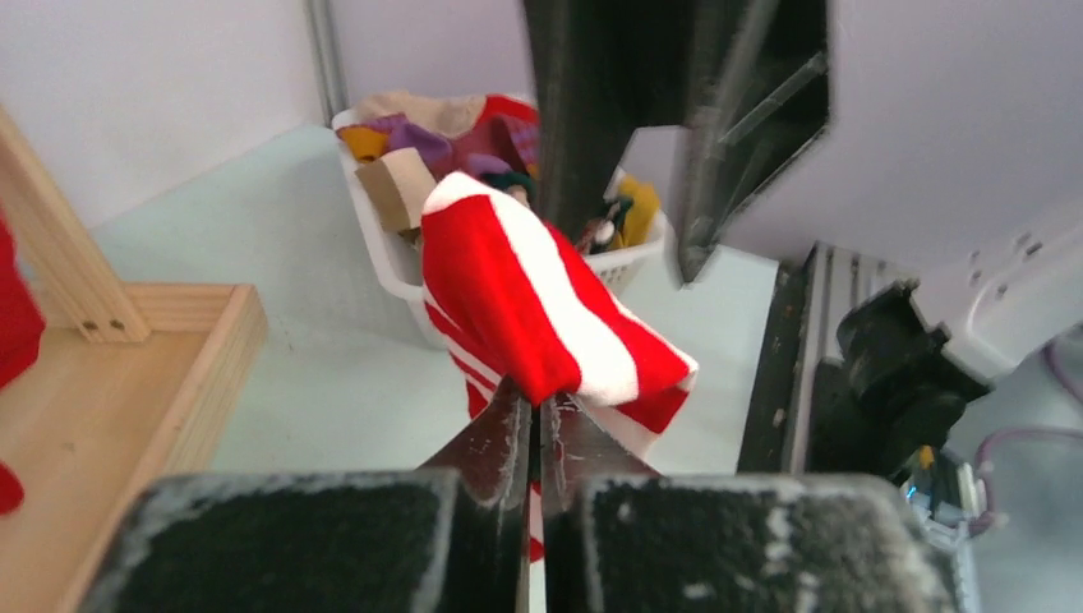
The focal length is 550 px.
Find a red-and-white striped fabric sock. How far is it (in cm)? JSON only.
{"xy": [528, 316], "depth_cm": 12.7}
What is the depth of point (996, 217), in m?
0.593
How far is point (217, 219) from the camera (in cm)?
62.7
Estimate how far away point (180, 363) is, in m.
0.459
